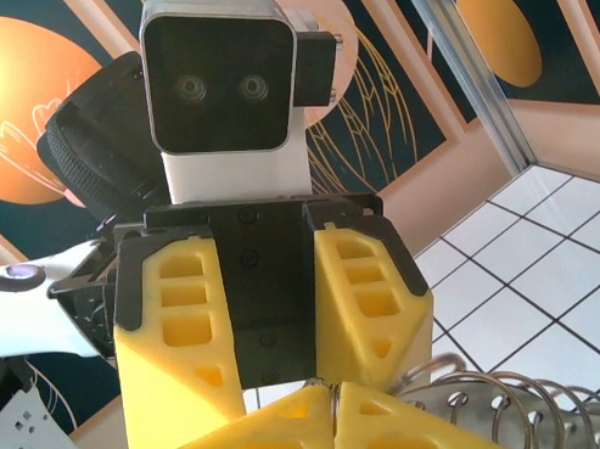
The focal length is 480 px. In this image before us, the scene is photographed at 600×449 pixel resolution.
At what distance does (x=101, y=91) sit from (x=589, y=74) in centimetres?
57.4

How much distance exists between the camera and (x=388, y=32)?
760 millimetres

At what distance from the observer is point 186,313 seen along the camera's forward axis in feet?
0.38

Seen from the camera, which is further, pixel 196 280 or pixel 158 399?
pixel 196 280

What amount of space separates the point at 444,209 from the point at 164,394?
0.82 metres

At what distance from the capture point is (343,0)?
73.7cm

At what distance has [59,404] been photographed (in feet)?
2.75

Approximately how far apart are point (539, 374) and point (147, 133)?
454 millimetres

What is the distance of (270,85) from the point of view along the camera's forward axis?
15.1 cm

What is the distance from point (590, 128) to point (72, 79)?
72.8 centimetres

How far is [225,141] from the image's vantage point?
160mm

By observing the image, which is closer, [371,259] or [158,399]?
[158,399]

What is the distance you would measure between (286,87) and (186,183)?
0.155 ft

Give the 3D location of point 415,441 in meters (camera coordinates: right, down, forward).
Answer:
(0.017, 0.032, 0.069)

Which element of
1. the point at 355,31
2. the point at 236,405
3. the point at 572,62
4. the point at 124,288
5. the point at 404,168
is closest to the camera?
the point at 236,405

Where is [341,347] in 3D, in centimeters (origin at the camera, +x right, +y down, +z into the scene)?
(1.1, 3.2, 12.4)

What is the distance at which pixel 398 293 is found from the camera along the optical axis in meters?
0.12

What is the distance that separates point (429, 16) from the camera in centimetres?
74.9

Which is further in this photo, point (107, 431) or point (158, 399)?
point (107, 431)

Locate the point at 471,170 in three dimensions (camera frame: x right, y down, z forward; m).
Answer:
(0.307, -0.096, 0.847)

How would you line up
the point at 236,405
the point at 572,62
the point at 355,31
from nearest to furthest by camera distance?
the point at 236,405, the point at 572,62, the point at 355,31

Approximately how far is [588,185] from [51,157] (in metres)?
0.68

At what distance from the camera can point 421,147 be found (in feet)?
2.70
